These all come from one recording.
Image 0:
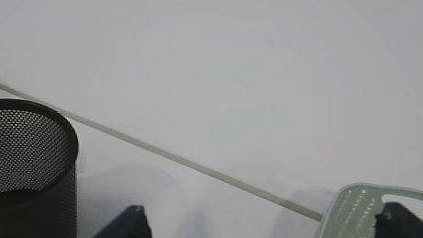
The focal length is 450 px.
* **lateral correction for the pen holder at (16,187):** left: 186 mm
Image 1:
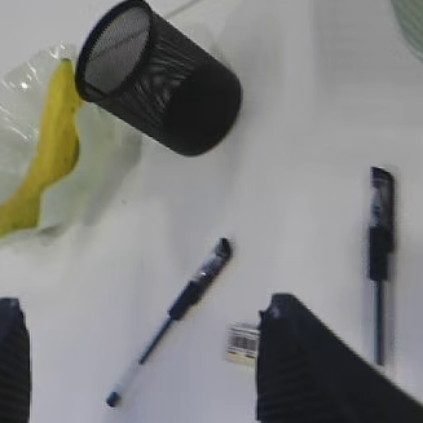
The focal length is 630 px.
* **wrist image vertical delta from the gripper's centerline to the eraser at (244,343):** down: 189 mm
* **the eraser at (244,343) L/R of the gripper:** right
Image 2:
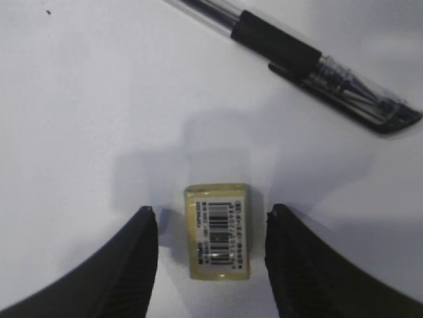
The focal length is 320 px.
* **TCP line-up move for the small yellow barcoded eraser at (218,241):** right: 3 mm, then down: 4 mm
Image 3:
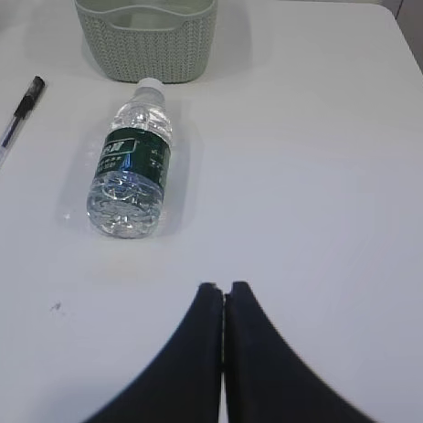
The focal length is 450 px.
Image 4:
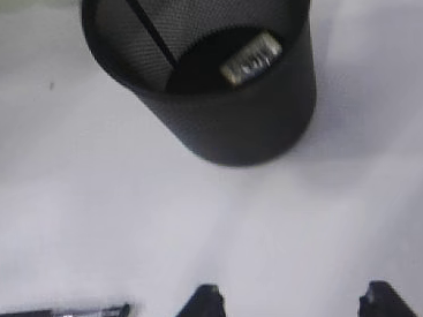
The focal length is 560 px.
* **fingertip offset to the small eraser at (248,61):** left: 17 mm, then up: 8 mm, then forward: 195 mm
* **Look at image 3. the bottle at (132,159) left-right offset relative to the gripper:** left: 70 mm
